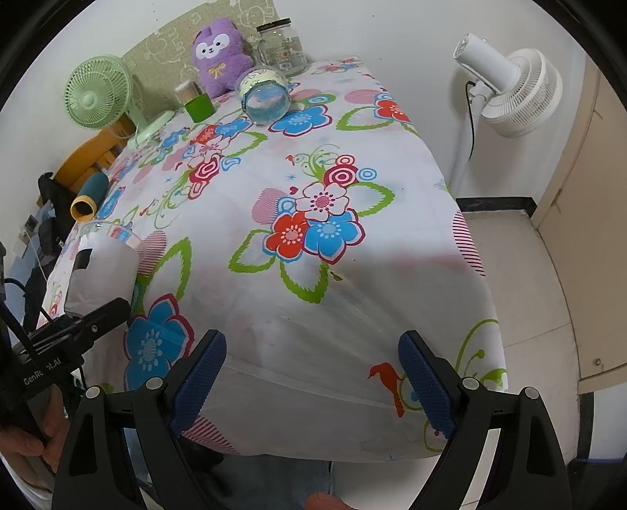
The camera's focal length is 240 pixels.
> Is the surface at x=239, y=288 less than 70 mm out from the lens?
no
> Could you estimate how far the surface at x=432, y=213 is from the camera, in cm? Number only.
14.9
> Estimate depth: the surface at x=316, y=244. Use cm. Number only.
15.7
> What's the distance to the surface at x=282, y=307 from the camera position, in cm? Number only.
14.1
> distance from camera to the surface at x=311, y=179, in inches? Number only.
7.5
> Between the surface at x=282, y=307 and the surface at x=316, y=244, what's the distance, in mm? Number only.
47
